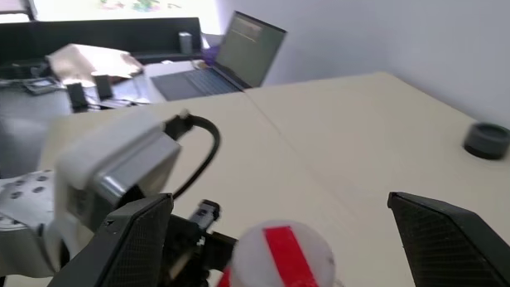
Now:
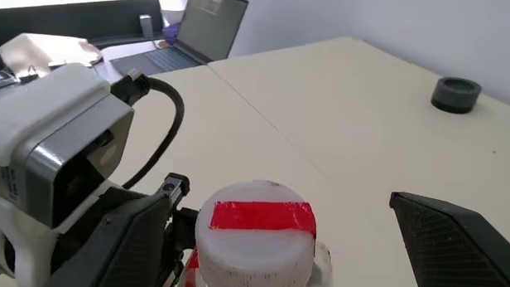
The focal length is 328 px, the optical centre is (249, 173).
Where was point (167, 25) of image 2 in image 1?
[207, 46]
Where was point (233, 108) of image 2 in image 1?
[268, 137]
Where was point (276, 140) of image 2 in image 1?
[308, 173]
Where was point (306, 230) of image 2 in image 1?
moved
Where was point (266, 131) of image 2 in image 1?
[298, 163]
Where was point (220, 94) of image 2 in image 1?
[256, 122]
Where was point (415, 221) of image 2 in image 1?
on the gripper
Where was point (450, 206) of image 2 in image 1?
on the gripper
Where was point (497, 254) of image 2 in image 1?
on the gripper
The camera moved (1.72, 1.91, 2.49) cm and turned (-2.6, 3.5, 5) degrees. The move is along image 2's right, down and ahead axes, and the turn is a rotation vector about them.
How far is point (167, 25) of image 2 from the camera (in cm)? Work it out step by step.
In image 1: (207, 46)
Lens distortion: small
With the camera's turn undone = (207, 46) rotated by (2.6, -3.5, -5) degrees = (174, 32)
Parallax in x = 174 - 167 = 7 px, too small to triangulate
Depth by eye ≈ 106.0 cm
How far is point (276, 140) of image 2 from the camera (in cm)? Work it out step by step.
In image 1: (308, 173)
Lens distortion: small
With the camera's turn undone = (308, 173) rotated by (2.6, -3.5, -5) degrees = (287, 154)
Parallax in y = 154 - 140 = 14 px
Pixels from centre = 154 - 173 = -19 px
Depth = (focal length × move down - pixels from centre × move ahead) / parallax = (328 × 1.91 - (-19) × 2.49) / 14 = (626.48 - (-47.31)) / 14 = 673.79 / 14 = 48.1 cm
